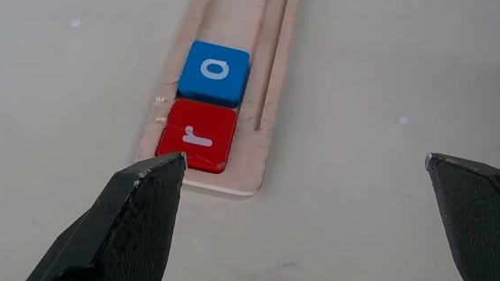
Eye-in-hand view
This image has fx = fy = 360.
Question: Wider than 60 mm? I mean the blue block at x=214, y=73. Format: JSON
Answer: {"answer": false}

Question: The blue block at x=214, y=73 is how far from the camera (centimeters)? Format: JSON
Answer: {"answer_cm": 17.0}

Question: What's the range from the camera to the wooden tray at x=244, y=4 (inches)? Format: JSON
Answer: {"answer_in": 8.0}

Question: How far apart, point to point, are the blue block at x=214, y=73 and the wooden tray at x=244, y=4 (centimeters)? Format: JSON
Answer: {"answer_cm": 5.7}

